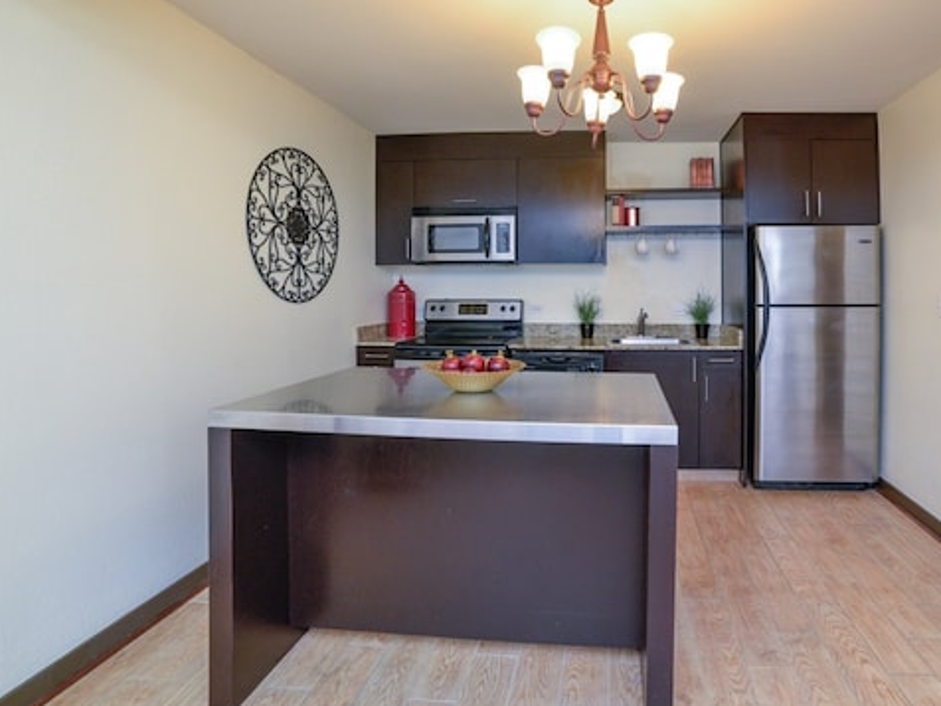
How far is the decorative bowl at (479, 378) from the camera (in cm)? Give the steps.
Edges: (423, 369), (523, 366)
Actual size ≈ 31.4 cm
Size in pixels = sqrt((523 - 423)^2 + (369 - 366)^2) = 100 px
Focal length ≈ 580 px
Distance = focal length * actual size / size in pixels = 580 * 31.4 / 100 = 182.1 cm
